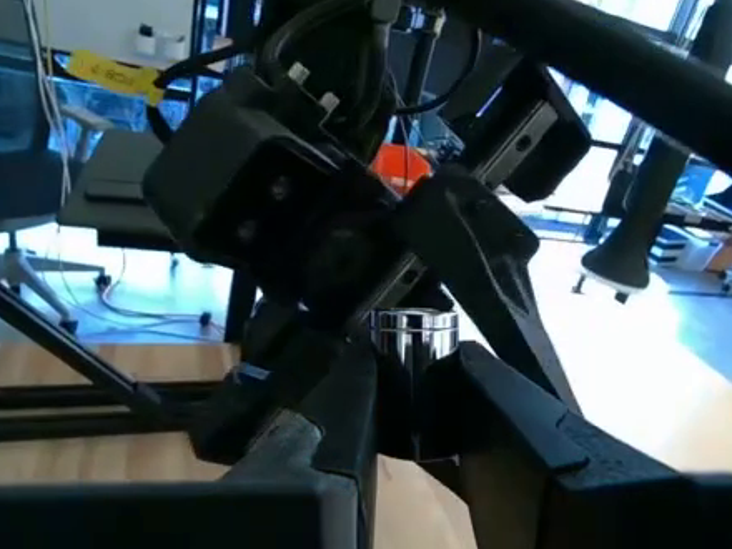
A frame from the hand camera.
how far away is the spot at (152, 290) from the spot at (205, 451)
Answer in cm. -> approx 225.2 centimetres
Work out how far the spot at (39, 127) is from the camera's viewpoint. Answer in cm. -> Approximately 217.1 centimetres.
Given the spot at (152, 290) and the spot at (205, 451), return the one closer to the camera. -> The spot at (205, 451) is closer.
closest to cam between the spot at (268, 403) and the spot at (704, 197)? -> The spot at (268, 403) is nearer the lens.
Camera-to-spot at (29, 421) range, in cm? -> Somewhere near 60.9 centimetres.
I'd like the distance from the camera to the spot at (301, 395). Answer in cm. -> Close to 18.3 centimetres.
